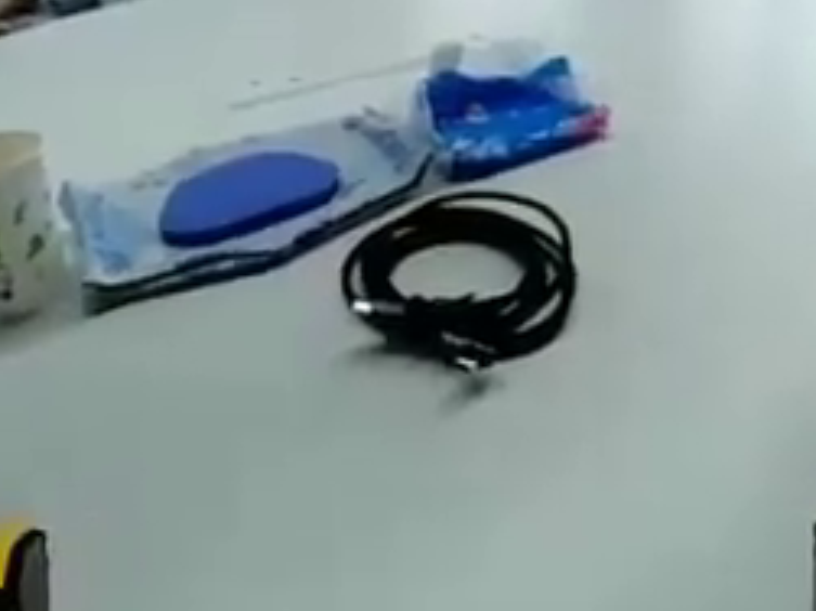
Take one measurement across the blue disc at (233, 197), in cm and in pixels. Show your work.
True size ~ 10.7 cm
Opposite edges: (162, 222), (331, 165)
Apparent size = sqrt((331 - 162)**2 + (222 - 165)**2) = 178 px
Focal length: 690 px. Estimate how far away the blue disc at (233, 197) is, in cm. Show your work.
Depth = focal length * true size / apparent size = 690 * 10.7 / 178 = 41.5 cm
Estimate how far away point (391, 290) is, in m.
0.32
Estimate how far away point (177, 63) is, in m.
0.66
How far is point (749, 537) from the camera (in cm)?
20.2
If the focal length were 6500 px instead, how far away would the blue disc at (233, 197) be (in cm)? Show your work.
Depth = focal length * true size / apparent size = 6500 * 10.7 / 178 = 390.7 cm
